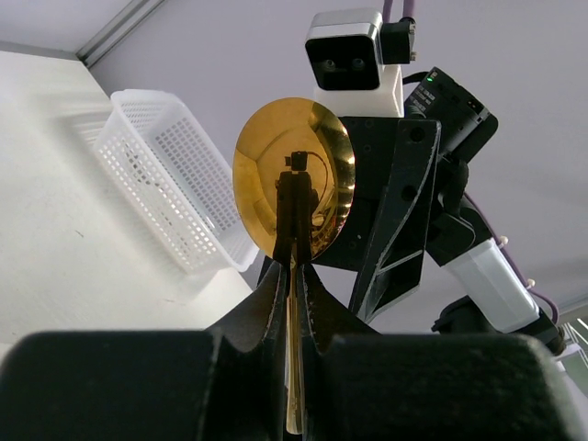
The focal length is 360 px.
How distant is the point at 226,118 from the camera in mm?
782

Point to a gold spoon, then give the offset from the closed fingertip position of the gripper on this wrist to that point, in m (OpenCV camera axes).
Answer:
(294, 184), offset (0.004, -0.033, -0.037)

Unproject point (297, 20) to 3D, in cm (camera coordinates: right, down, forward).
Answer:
(2.0, -42.5, 70.1)

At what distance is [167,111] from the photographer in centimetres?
75.7

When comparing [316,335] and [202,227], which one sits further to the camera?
[202,227]

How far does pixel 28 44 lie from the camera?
24.37 inches

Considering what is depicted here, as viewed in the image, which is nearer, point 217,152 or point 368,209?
point 368,209

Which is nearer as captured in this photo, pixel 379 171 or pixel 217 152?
pixel 379 171

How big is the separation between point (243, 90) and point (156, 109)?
0.182 meters

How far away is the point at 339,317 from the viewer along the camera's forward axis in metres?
0.086

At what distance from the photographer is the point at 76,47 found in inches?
28.42

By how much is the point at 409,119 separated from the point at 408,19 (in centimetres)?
5.6

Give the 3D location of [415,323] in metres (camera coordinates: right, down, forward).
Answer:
(0.306, 0.213, 0.847)

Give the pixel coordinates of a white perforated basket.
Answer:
(175,184)

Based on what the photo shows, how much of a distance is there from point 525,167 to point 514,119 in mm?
98

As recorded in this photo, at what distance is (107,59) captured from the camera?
0.773 m

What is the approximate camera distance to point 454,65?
658mm

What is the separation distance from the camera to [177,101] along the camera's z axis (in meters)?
0.754

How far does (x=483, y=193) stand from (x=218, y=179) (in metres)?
0.568
